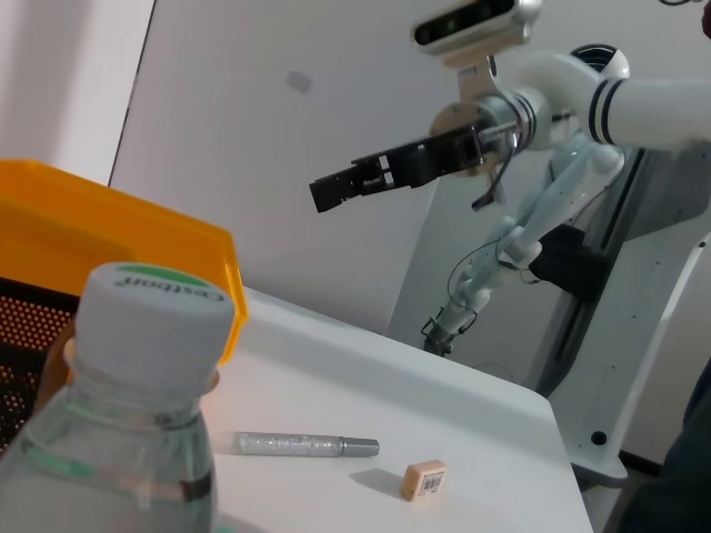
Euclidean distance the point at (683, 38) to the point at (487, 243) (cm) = 97
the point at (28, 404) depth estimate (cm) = 26
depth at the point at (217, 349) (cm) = 14
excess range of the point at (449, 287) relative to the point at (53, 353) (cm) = 191
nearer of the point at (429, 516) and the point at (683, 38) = point at (429, 516)
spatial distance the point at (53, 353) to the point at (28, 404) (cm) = 2
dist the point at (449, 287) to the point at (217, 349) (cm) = 206
